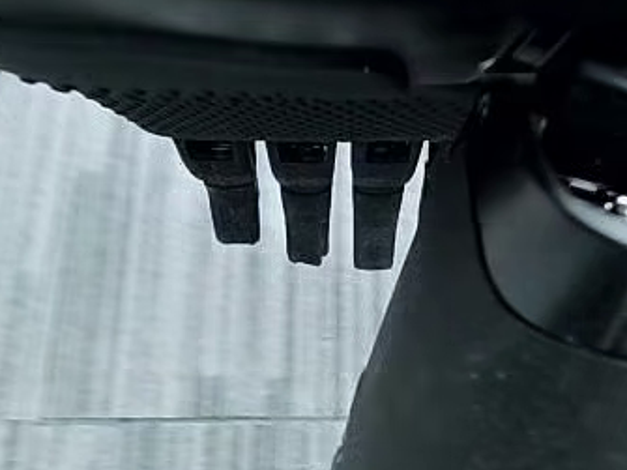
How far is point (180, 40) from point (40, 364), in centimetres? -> 58.7
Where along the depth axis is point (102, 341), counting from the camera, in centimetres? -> 58.4
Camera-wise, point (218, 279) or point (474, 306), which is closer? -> point (474, 306)
